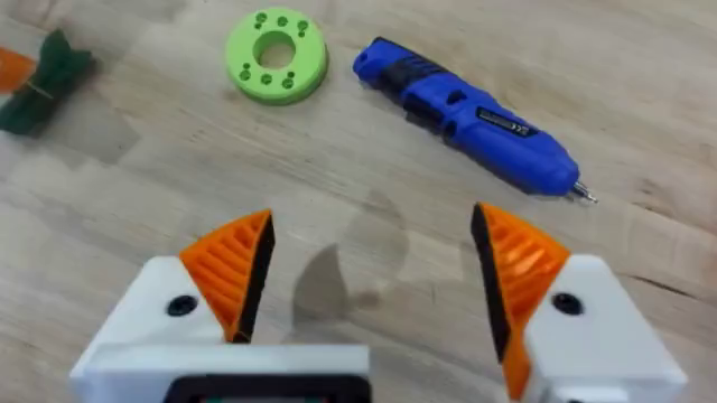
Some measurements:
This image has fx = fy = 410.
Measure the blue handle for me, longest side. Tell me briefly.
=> Around 20.1 centimeters long.
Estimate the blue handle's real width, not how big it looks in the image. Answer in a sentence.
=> It's about 5.1 centimeters across.
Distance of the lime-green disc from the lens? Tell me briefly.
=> 36.7 centimeters or so.
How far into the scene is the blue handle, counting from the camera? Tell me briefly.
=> 32.5 centimeters from the camera.
